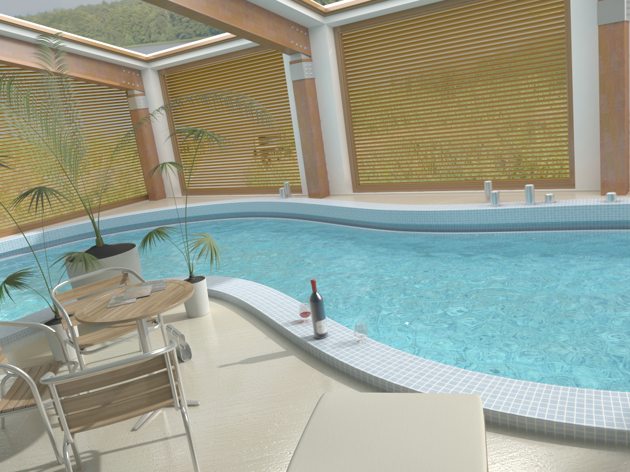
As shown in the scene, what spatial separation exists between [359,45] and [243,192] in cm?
417

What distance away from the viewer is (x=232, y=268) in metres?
7.32

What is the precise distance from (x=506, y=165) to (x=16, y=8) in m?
15.4

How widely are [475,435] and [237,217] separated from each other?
925 cm

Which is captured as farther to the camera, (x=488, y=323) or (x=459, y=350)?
(x=488, y=323)

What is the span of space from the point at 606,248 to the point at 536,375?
3026mm

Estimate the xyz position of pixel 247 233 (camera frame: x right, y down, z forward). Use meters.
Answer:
(-1.17, -0.05, 9.41)

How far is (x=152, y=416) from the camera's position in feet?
11.0

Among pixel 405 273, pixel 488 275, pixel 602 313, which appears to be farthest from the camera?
pixel 405 273

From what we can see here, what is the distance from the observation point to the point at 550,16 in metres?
7.90

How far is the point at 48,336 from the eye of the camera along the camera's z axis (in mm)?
4302

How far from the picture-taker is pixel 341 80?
9.90 m

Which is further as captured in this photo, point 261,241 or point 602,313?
point 261,241

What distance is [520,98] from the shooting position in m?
8.38

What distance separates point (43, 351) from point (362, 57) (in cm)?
738

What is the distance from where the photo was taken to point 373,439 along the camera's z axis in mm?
2084

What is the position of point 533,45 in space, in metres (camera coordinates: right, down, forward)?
(3.26, -2.85, 8.13)

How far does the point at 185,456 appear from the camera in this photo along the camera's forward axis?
2900 millimetres

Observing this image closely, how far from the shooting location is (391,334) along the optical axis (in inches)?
183

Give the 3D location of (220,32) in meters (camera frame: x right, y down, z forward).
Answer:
(-3.03, -6.52, 17.50)

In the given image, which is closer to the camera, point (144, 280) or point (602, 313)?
point (144, 280)

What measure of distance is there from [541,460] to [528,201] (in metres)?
5.11

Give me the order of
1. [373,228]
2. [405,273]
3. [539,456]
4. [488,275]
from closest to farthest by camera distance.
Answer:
[539,456] < [488,275] < [405,273] < [373,228]
